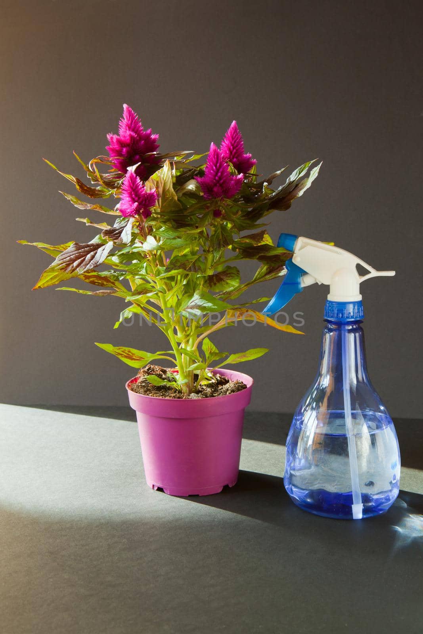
(1) How long is the potted plant near <181, 288>, as best you can tell? Use inches.
Solution: It's 12.9 inches long.
(2) How long is the blue bottle cap near <343, 310> from one end to the other? Use inches.
Solution: Somewhere around 1.2 inches.
(3) how long is the plastic suction tube near <351, 431> actually, not in the image
Use inches.
Solution: 6.1 inches or so.
(4) I'm about to grab the potted plant near <181, 288>. How wide is it? Use inches.
Solution: About 8.1 inches across.
(5) Width of the purple plastic pot near <192, 439> please. Use inches.
Solution: Approximately 4.3 inches.
(6) Using depth, how far is the blue plastic spray bottle near <337, 398> from the purple plastic pot near <192, 439>? Use inches.
Solution: Around 5.1 inches, point to point.
(7) How long is the blue plastic spray bottle near <337, 398>, as best you can tell? Use inches.
Solution: That's around 8.7 inches.
